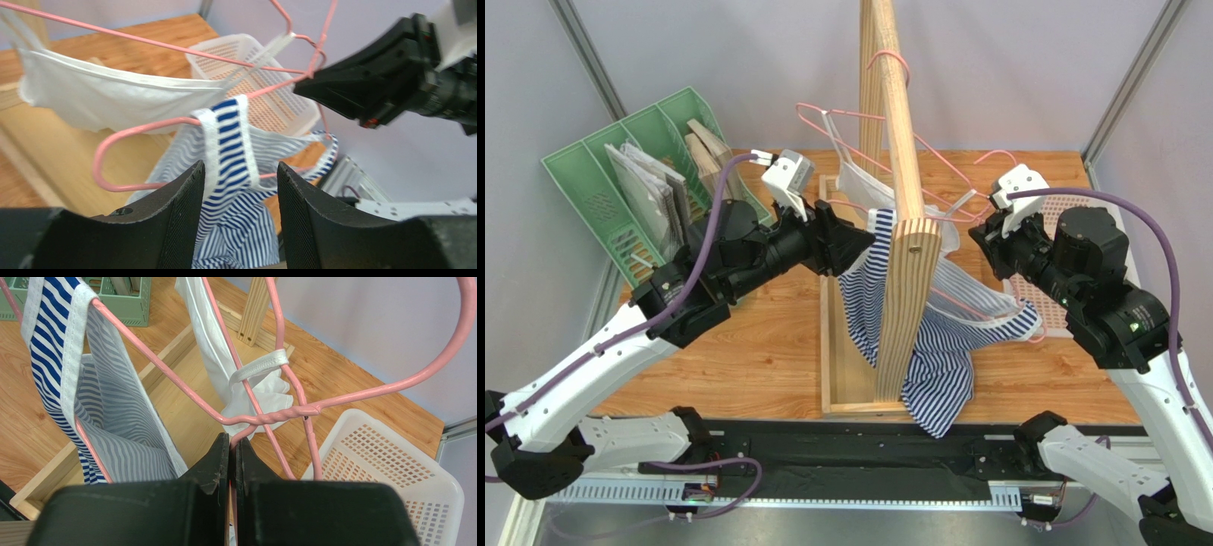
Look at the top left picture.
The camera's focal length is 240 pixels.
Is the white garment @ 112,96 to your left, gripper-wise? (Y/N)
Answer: Y.
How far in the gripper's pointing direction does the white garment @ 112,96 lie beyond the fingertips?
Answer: Around 132 millimetres forward.
